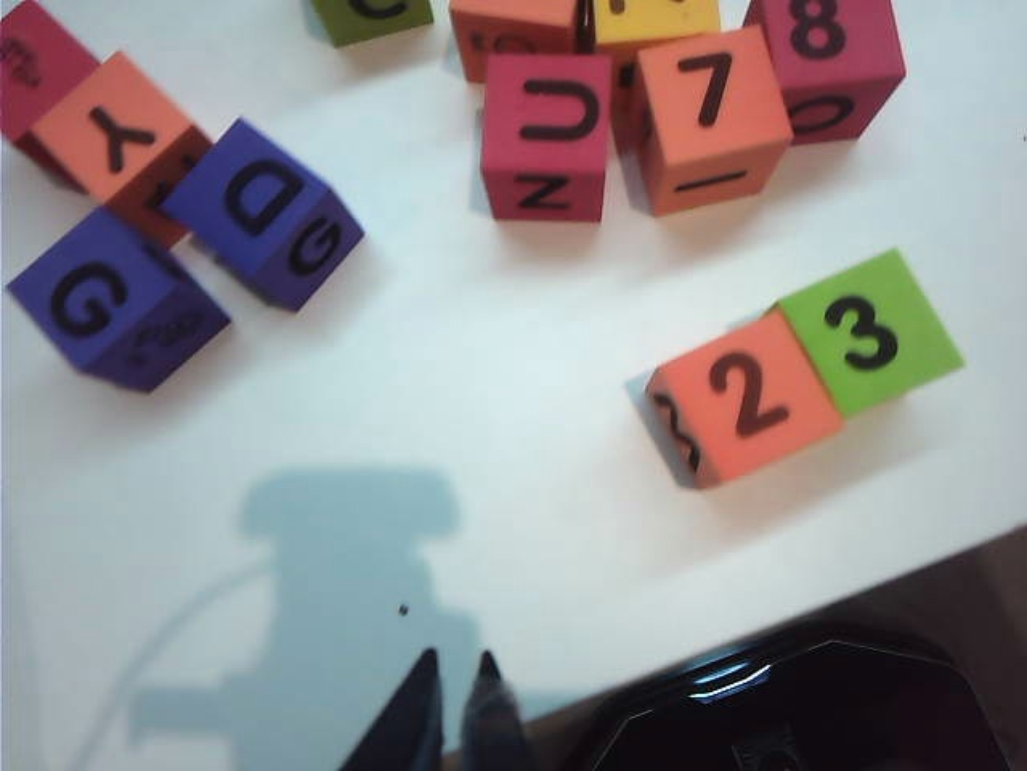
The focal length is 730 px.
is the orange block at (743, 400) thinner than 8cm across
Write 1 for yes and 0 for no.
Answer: 1
